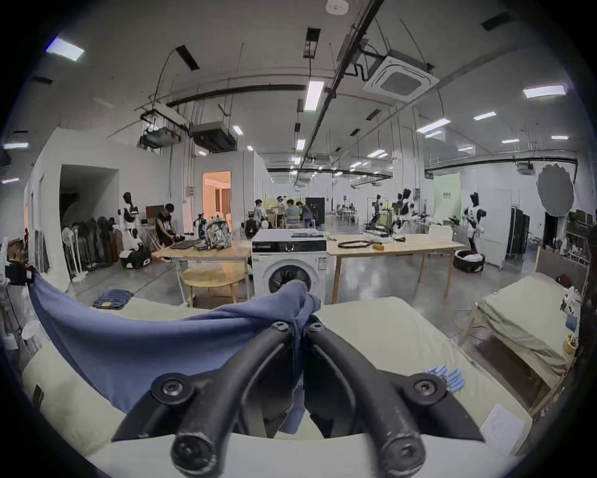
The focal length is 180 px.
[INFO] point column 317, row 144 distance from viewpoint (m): 8.18
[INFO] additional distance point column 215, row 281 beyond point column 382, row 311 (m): 0.67
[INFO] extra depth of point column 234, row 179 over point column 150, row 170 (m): 1.77
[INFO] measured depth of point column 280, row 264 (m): 1.34
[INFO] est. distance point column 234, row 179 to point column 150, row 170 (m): 2.98
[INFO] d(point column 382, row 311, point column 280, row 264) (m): 0.80
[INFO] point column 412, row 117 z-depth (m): 4.82
